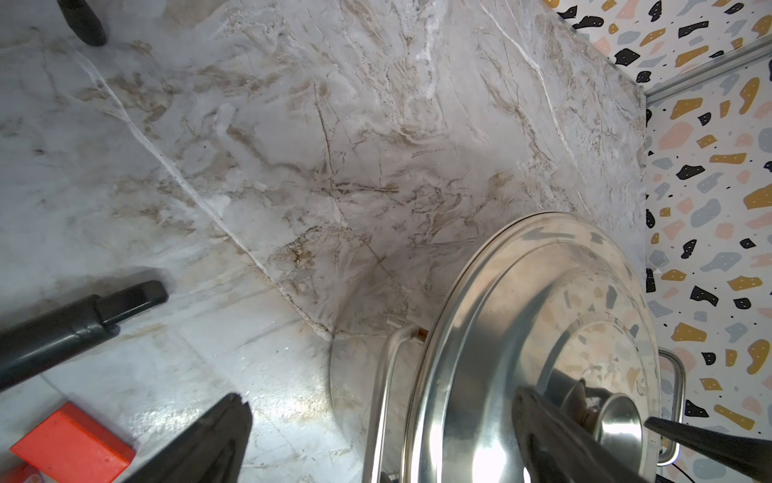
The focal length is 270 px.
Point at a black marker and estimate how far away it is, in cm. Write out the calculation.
Pixel: (80, 322)
Edges: (66, 305), (87, 350)
Apparent size = sqrt((87 - 66)**2 + (350 - 305)**2) = 50 px
Real size ~ 3.1 cm
Distance from the camera = focal length * real size / apparent size = 270 * 3.1 / 50 = 16.7 cm
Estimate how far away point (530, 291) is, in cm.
15.8
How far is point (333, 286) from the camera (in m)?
0.28
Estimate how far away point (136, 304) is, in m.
0.19
